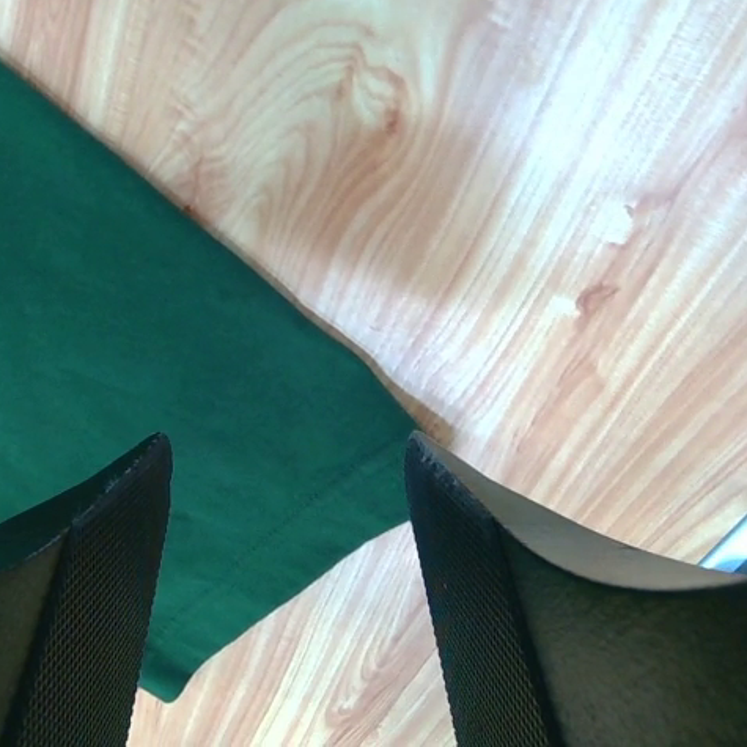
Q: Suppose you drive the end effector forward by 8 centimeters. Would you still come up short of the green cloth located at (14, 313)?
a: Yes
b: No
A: b: No
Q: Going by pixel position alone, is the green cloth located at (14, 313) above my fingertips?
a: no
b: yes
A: b: yes
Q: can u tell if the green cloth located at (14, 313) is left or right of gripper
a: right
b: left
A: b: left
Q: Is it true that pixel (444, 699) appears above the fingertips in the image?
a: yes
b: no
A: b: no
